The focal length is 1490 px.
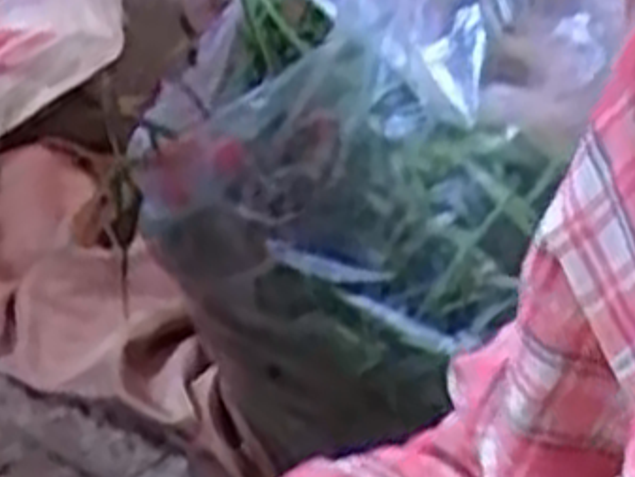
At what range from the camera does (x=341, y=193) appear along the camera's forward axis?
900mm

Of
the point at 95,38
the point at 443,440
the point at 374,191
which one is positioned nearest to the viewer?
the point at 443,440

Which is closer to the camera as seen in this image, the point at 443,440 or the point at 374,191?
the point at 443,440

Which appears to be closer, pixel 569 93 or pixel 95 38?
pixel 95 38

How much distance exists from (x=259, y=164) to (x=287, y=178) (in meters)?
0.020

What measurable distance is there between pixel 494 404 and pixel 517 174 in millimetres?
448

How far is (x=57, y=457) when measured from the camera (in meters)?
1.133

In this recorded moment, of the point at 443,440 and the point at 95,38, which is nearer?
the point at 443,440

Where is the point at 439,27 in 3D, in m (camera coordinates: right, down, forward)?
(0.071, -0.123, 0.892)

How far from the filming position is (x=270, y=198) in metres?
0.945

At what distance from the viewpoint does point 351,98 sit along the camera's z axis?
2.918ft

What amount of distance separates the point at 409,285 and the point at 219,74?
25.9 centimetres

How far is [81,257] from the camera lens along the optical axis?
1225 millimetres

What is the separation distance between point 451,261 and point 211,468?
33.5 cm

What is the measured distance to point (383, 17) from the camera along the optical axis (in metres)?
0.881

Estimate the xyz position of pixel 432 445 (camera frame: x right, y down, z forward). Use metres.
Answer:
(0.032, 0.059, 0.422)

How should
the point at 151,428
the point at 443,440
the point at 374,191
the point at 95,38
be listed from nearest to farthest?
the point at 443,440, the point at 95,38, the point at 374,191, the point at 151,428

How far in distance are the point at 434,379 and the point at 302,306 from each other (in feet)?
0.321

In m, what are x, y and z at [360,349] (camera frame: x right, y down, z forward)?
(0.025, 0.065, 0.879)

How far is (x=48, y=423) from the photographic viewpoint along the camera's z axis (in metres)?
1.156

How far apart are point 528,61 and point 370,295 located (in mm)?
168

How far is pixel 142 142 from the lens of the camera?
0.961m

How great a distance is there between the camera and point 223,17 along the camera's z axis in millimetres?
1010
